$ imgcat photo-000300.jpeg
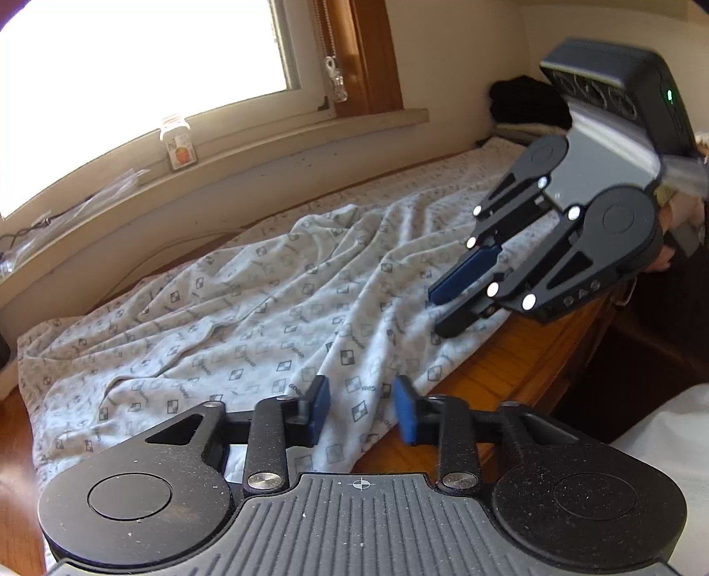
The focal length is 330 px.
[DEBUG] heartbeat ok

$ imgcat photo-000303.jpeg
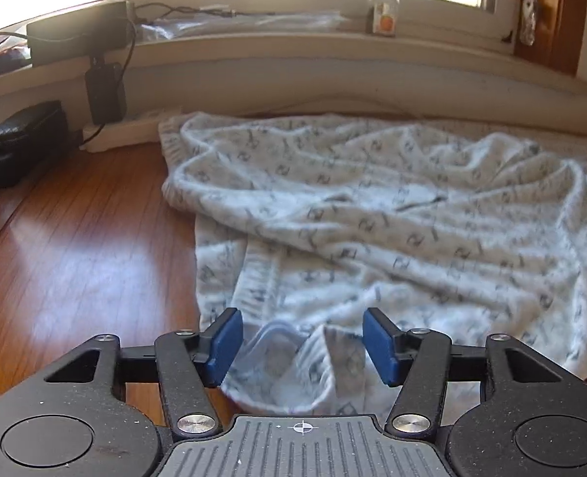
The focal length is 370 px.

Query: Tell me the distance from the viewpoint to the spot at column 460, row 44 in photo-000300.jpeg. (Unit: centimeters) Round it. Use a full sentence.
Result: Measured from the camera, the spot at column 460, row 44 in photo-000300.jpeg is 57 centimetres away.
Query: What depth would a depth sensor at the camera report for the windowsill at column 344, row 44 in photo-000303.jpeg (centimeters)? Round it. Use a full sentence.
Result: In camera coordinates, the windowsill at column 344, row 44 in photo-000303.jpeg has a depth of 40 centimetres.
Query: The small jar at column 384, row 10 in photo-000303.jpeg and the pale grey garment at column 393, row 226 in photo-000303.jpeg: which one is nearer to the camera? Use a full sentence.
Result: Comparing how far the small jar at column 384, row 10 in photo-000303.jpeg and the pale grey garment at column 393, row 226 in photo-000303.jpeg are from the camera, the nearer is the pale grey garment.
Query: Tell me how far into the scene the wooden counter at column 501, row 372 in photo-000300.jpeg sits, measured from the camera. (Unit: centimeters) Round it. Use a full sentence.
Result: The wooden counter at column 501, row 372 in photo-000300.jpeg appears at a camera distance of 18 centimetres.
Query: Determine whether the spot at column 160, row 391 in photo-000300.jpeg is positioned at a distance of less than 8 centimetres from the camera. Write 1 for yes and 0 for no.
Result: 0
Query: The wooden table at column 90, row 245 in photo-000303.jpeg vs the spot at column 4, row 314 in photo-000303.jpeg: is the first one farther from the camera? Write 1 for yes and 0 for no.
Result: 1
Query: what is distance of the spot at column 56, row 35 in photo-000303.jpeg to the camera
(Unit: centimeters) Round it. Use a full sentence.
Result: Along the camera's viewing axis, the spot at column 56, row 35 in photo-000303.jpeg is 31 centimetres out.
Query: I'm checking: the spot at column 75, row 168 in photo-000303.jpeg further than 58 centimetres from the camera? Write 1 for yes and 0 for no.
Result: 0
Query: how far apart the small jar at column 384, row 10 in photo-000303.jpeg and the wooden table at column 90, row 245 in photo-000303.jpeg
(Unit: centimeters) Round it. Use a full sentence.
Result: The direct distance between the small jar at column 384, row 10 in photo-000303.jpeg and the wooden table at column 90, row 245 in photo-000303.jpeg works out to 47 centimetres.
